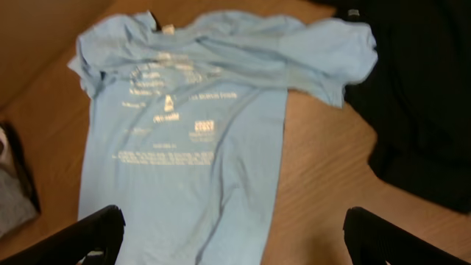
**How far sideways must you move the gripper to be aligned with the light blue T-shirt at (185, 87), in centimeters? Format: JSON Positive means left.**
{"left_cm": 10.1}

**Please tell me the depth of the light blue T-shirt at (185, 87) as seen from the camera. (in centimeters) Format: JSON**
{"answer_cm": 49.2}

